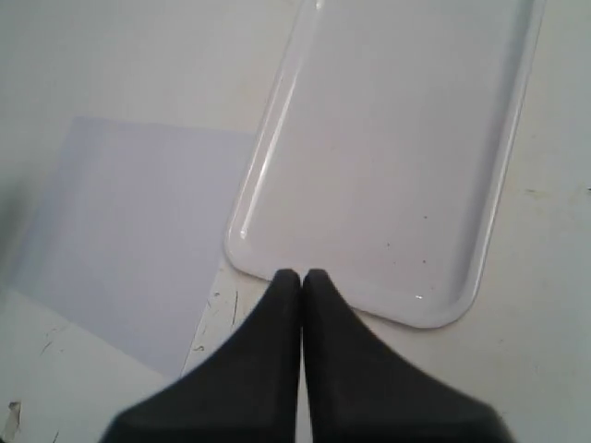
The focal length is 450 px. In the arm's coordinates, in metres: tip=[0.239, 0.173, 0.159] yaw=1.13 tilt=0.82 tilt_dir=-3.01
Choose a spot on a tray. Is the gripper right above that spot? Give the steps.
Tray: pixel (372, 185)
Spot straight below the gripper: (443, 342)
Gap right in the image ≈ -0.041 m
Gap up in the image ≈ 0.106 m
Image right, in the arm's axes = (cos(yaw), sin(yaw)) = (cos(1.13), sin(1.13)) = (0.427, 0.904)
Image up, in the arm's axes = (-sin(yaw), cos(yaw)) = (-0.904, 0.427)
Move = gap right × image right + gap up × image up = -0.041 × (0.427, 0.904) + 0.106 × (-0.904, 0.427) = (-0.113, 0.008) m
Target = tip + move = (0.239, 0.173) + (-0.113, 0.008) = (0.126, 0.181) m
Distance to move = √((-0.113)² + 0.008²) = 0.113 m
Lined up (within 0.02 m)? 0.113 ≥ 0.02, so no
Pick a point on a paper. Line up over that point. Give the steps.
Paper: pixel (120, 254)
Spot straight below the gripper: (443, 342)
Gap right in the image ≈ -0.291 m
Gap up in the image ≈ 0.077 m
Image right, in the arm's axes = (cos(yaw), sin(yaw)) = (cos(1.13), sin(1.13)) = (0.427, 0.904)
Image up, in the arm's axes = (-sin(yaw), cos(yaw)) = (-0.904, 0.427)
Move = gap right × image right + gap up × image up = -0.291 × (0.427, 0.904) + 0.077 × (-0.904, 0.427) = (-0.194, -0.230) m
Target = tip + move = (0.239, 0.173) + (-0.194, -0.230) = (0.045, -0.057) m
Distance to move = √((-0.194)² + (-0.230)²) = 0.301 m
Lined up before the move (within 0.02 m)? 0.301 ≥ 0.02, so no
